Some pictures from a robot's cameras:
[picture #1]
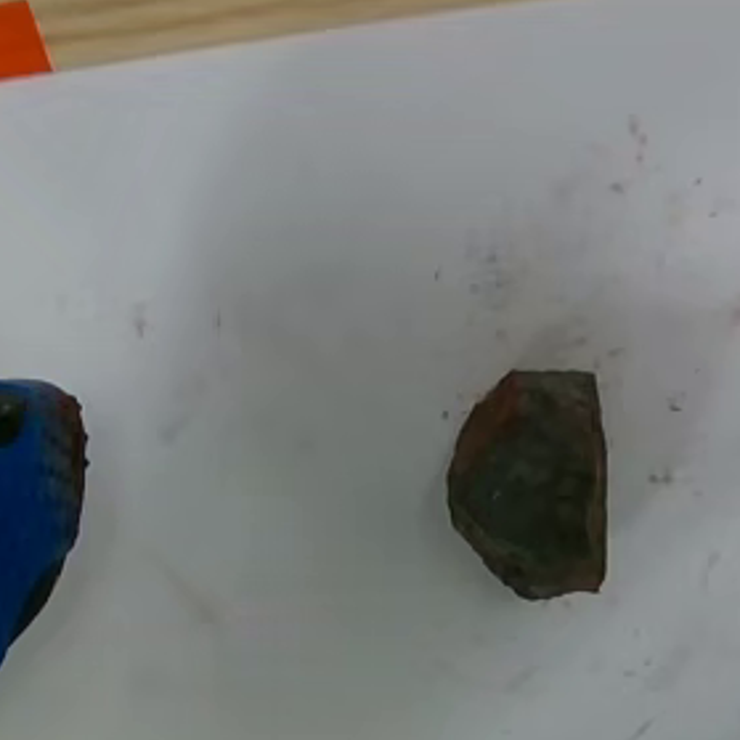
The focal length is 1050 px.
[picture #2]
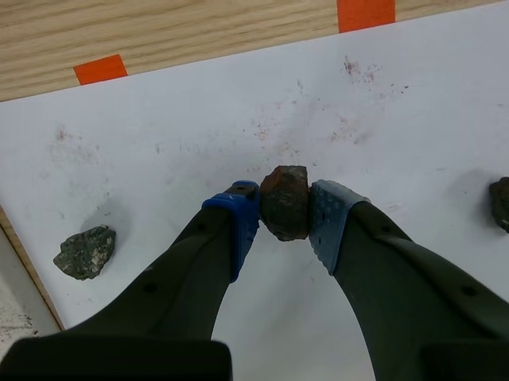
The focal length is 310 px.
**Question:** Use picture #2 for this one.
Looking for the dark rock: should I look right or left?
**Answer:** left

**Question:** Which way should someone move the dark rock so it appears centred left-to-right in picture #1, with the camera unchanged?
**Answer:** left

